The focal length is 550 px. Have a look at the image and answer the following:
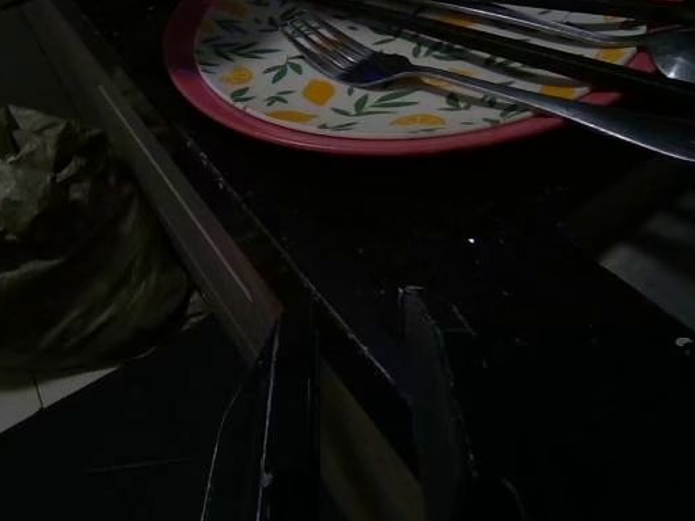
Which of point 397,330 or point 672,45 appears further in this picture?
point 672,45

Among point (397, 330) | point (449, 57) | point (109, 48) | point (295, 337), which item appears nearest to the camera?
point (295, 337)

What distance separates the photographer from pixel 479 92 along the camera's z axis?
0.186 m

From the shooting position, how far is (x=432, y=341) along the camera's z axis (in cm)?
9.0

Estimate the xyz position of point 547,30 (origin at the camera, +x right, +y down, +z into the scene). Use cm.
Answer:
(7.9, -9.1, 21.3)

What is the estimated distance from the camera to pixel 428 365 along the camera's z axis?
9.0 cm

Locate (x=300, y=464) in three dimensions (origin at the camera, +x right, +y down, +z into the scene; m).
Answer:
(-0.006, 0.025, 0.069)

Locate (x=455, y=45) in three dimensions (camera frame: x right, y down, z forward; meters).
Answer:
(0.044, -0.087, 0.219)

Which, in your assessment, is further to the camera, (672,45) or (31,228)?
(31,228)

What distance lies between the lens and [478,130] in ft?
0.555

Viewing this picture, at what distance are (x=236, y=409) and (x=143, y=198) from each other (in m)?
0.847

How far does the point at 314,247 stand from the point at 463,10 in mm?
143

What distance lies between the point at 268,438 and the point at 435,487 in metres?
0.024

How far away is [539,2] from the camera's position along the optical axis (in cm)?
22.2

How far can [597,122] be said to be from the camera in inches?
6.23

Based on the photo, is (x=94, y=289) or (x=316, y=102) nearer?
(x=316, y=102)

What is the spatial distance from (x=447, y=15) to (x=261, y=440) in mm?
220

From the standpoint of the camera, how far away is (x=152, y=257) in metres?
0.858

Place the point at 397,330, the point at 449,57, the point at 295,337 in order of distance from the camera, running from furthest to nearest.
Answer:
the point at 449,57 → the point at 397,330 → the point at 295,337

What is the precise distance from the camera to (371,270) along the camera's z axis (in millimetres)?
151

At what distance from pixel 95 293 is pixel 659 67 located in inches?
31.64

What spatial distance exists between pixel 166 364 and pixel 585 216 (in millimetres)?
820

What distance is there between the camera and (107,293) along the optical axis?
0.824 metres
